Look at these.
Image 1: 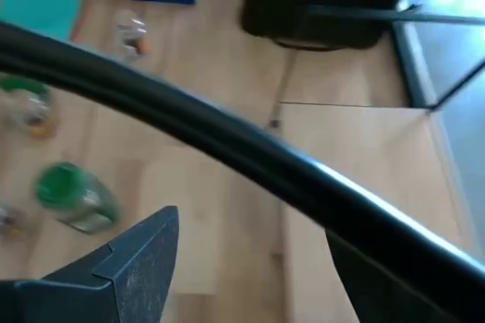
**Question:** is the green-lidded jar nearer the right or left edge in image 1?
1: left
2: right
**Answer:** 1

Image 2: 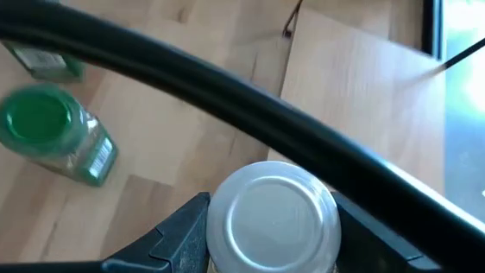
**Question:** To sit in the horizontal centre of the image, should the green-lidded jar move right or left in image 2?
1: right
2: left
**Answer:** 1

